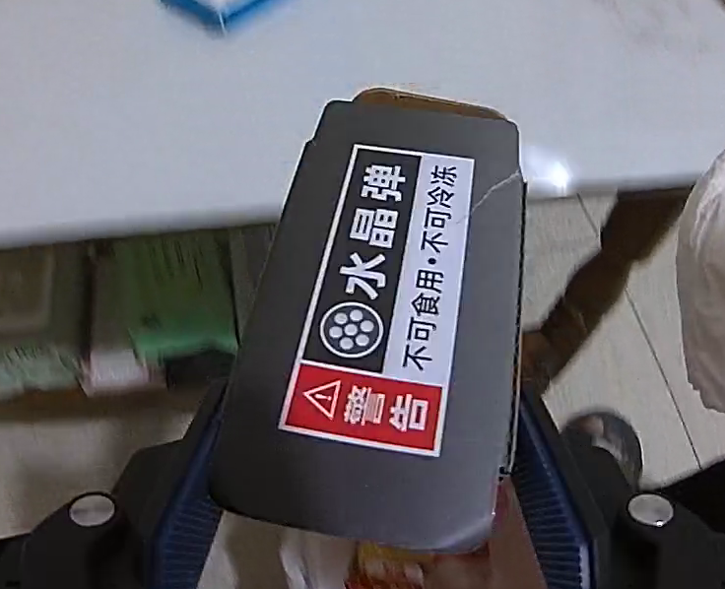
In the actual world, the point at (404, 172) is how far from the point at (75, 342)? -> 49 cm
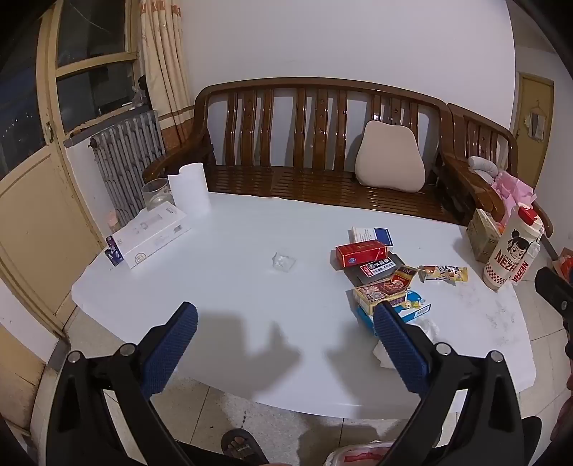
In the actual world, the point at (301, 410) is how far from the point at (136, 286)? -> 38 cm
